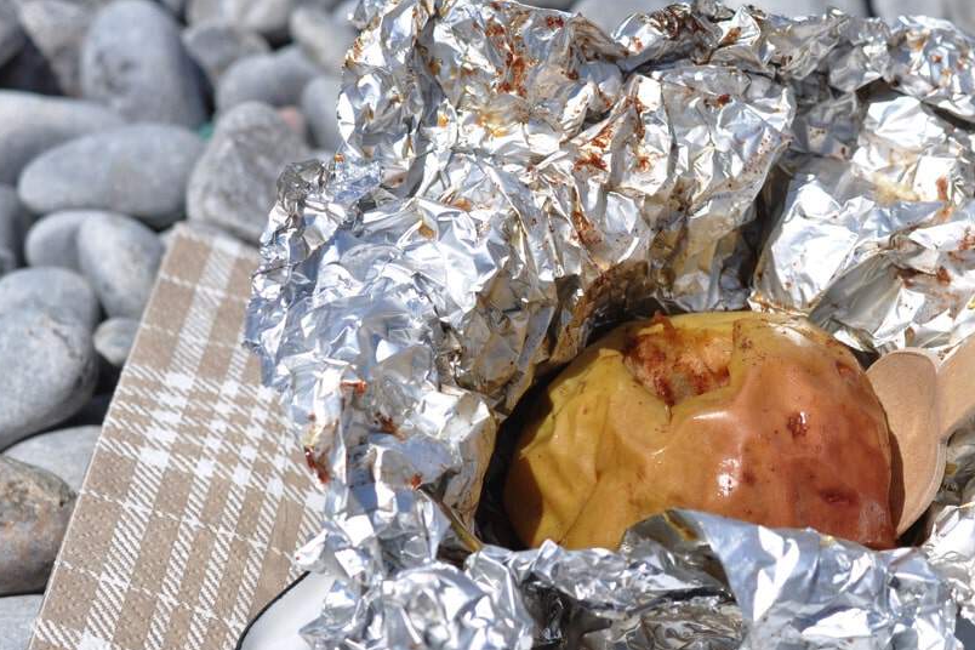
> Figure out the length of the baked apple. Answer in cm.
7.3 centimeters.
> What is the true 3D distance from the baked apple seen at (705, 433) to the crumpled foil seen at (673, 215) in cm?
5.9 centimeters.
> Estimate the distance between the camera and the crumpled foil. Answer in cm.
55.3 centimeters.
